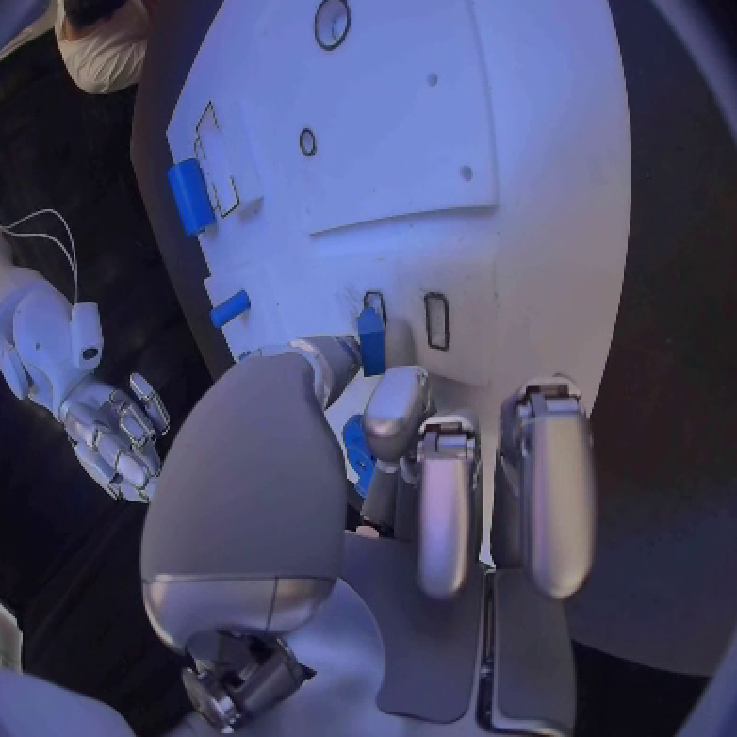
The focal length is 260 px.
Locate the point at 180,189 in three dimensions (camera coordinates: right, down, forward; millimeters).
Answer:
(-169, -136, 175)

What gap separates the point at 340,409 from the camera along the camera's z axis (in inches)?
8.83

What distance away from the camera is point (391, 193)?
100mm

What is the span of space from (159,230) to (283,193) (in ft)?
1.52

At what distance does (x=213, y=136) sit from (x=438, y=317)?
18.3 cm

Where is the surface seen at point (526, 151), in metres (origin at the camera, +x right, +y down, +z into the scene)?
(0.056, -0.061, 0.069)

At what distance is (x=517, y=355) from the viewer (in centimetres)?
10.6

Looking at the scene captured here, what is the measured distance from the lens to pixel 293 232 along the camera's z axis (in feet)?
0.52

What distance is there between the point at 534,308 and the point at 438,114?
70 millimetres

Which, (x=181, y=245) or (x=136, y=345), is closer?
(x=181, y=245)

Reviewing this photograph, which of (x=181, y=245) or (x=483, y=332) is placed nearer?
(x=483, y=332)

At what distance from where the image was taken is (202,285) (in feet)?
1.09

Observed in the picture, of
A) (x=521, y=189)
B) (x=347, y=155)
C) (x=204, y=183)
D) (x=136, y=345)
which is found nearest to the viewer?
(x=521, y=189)

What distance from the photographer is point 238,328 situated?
265 millimetres

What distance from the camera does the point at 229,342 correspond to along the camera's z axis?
0.993ft

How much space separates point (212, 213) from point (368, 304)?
18.7 cm

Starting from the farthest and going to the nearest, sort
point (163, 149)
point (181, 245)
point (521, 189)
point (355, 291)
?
point (181, 245) → point (163, 149) → point (355, 291) → point (521, 189)

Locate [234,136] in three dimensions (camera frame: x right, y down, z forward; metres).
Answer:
(-0.088, -0.128, 0.133)

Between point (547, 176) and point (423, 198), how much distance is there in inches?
1.88

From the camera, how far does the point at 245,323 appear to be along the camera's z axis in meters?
0.24

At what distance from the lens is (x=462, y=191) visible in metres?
0.08

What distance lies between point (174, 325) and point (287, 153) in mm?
1099
